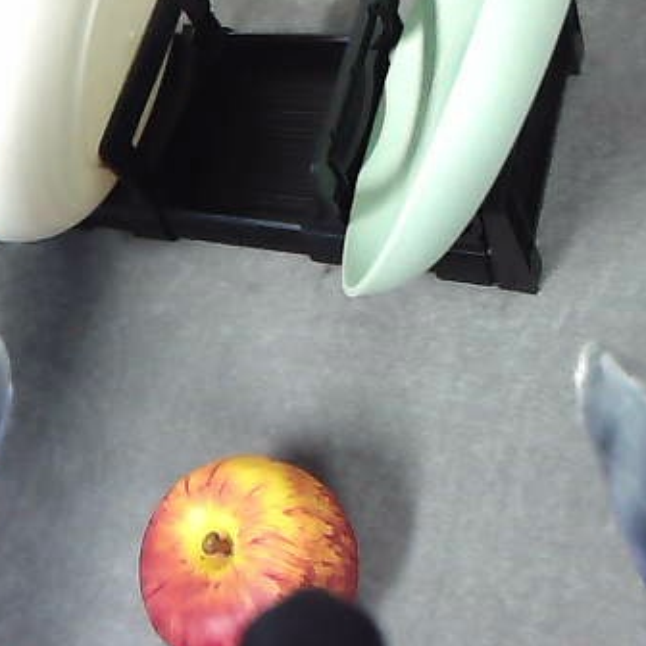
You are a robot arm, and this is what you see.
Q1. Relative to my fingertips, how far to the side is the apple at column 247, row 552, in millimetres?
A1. 16 mm left

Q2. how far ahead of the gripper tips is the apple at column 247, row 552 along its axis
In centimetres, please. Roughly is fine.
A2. 11 cm

